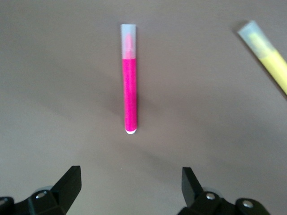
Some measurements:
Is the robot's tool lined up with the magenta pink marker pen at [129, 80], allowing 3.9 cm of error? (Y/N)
N
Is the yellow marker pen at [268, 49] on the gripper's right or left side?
Right
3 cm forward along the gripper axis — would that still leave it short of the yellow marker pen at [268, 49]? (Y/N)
N
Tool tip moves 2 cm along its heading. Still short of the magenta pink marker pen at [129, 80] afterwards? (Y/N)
Y
